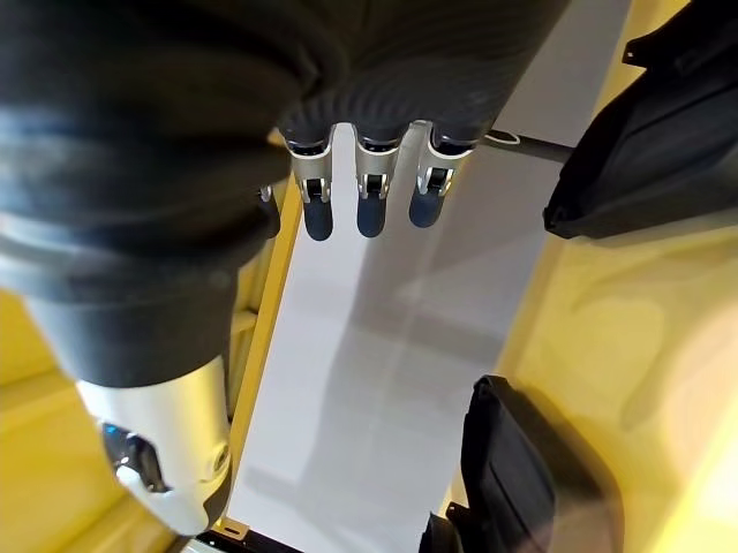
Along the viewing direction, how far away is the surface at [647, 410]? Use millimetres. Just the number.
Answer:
184
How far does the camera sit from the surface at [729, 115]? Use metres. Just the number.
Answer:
0.171
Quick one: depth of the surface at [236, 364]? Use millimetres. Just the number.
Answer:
505
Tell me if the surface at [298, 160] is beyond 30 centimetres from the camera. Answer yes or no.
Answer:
No
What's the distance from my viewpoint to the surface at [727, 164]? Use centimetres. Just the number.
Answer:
13.1
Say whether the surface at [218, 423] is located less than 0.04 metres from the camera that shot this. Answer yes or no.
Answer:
No
